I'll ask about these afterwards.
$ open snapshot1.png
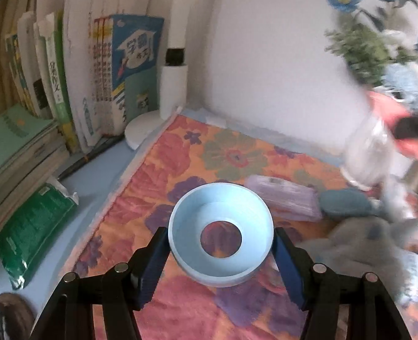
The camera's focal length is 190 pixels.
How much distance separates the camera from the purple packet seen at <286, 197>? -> 7.5 inches.
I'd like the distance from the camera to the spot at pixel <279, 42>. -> 10.6 inches.
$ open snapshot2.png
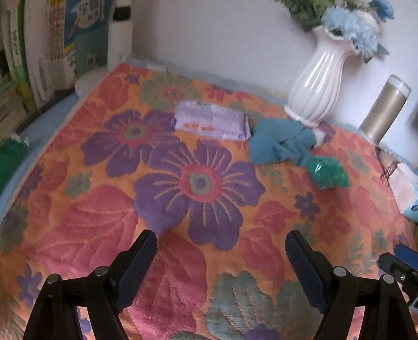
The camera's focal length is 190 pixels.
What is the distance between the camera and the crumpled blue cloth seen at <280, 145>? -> 8.0 inches.
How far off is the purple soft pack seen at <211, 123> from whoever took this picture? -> 7.9 inches.
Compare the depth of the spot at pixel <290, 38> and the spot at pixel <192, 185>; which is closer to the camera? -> The spot at pixel <192, 185>.
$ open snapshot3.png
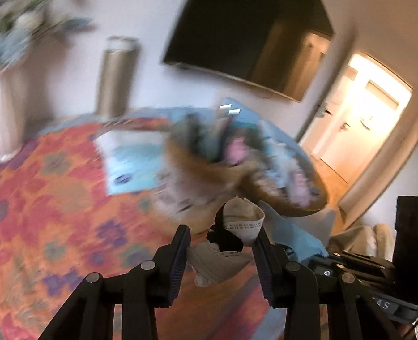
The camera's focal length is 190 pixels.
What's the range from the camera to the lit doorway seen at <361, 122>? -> 108.4 inches.
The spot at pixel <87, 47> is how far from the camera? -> 11.5 inches.
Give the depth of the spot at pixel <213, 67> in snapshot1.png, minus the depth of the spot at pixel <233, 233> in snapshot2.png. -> 7.6 inches.
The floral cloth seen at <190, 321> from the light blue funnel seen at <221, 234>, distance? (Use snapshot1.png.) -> 3.4 inches.
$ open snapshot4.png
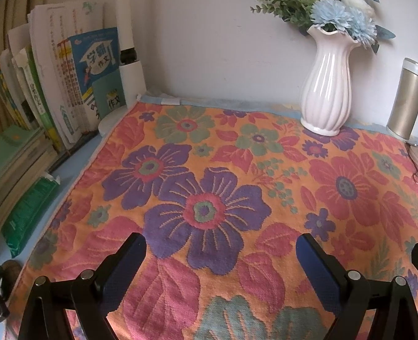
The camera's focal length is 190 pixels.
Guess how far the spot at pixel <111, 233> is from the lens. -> 6.1 inches.
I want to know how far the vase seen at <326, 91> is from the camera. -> 8.7 inches.
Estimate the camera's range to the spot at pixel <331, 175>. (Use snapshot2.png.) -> 7.1 inches.
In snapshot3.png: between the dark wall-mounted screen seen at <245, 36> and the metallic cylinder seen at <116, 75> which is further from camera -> The dark wall-mounted screen.
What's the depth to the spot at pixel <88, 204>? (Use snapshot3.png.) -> 8.7 inches.
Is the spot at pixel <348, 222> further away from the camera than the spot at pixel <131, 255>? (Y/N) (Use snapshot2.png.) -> Y.
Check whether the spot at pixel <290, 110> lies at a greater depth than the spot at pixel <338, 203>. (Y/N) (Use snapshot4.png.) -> Y.
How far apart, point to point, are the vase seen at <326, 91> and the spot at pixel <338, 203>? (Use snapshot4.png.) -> 6.4 inches.
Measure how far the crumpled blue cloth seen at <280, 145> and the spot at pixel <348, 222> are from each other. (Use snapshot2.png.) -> 4.8 inches.
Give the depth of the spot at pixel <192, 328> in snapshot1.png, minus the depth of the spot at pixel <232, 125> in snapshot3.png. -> -4.4 inches.
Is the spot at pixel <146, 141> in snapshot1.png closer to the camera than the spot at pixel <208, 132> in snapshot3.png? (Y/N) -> N.
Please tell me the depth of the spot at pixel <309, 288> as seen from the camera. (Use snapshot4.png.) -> 4.2 inches.
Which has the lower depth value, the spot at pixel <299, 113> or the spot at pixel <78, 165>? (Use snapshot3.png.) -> The spot at pixel <78, 165>.
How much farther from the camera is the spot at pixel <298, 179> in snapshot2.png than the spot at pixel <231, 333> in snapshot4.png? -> 4.2 inches.
